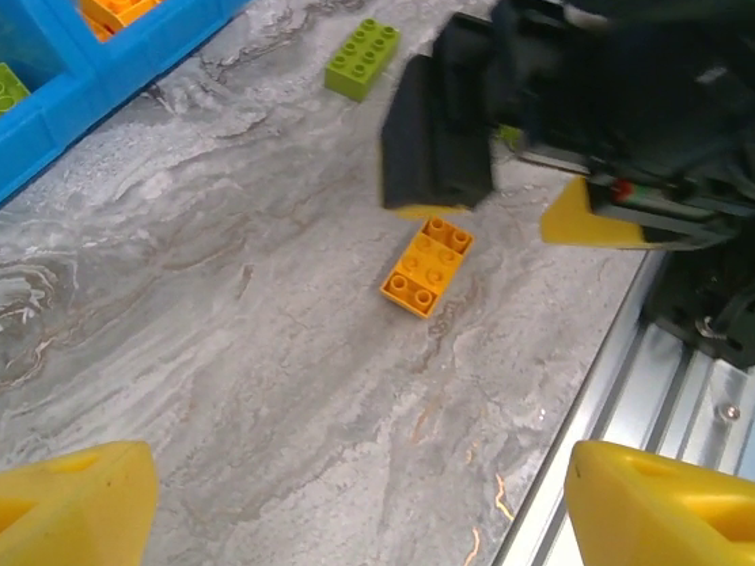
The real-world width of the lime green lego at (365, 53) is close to 3.4 cm.
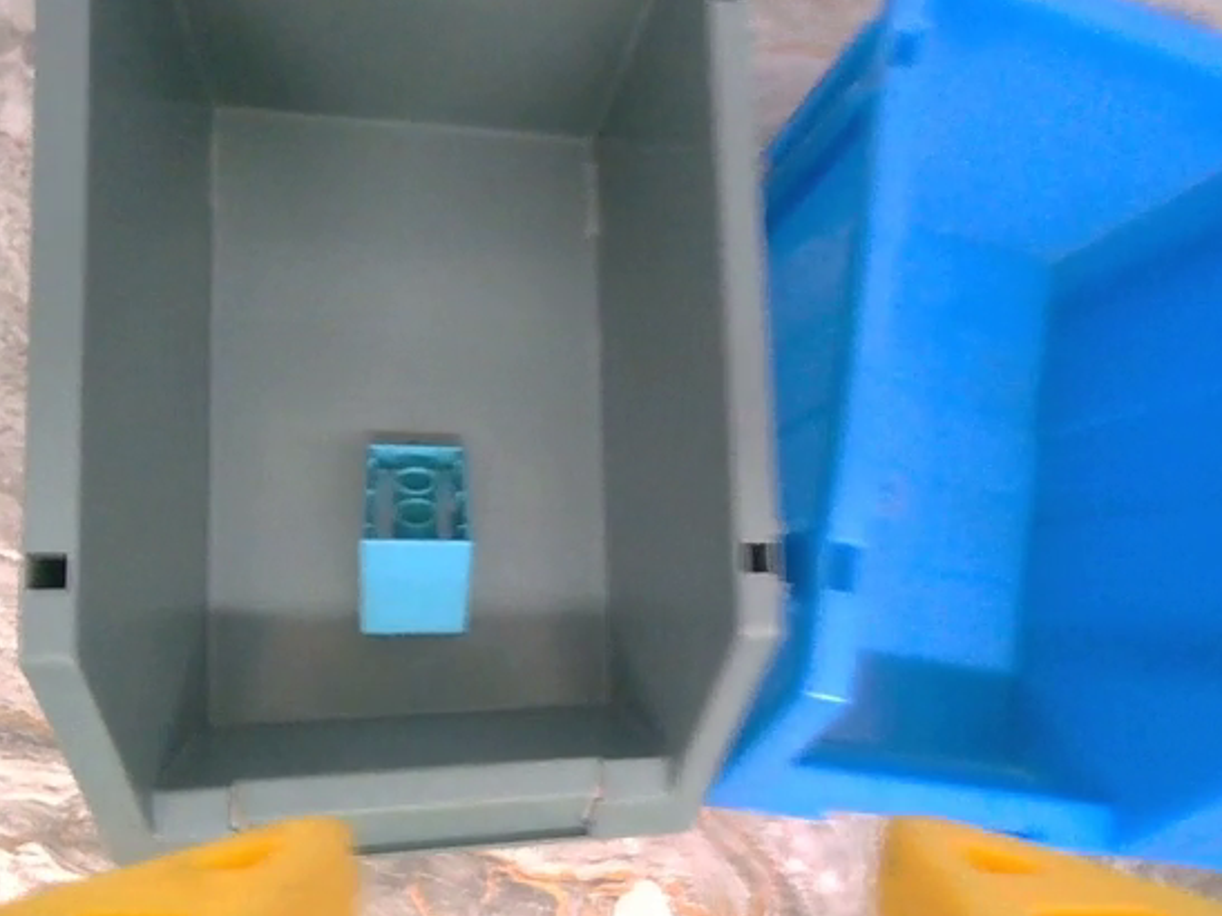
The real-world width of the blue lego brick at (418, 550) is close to 3.2 cm.
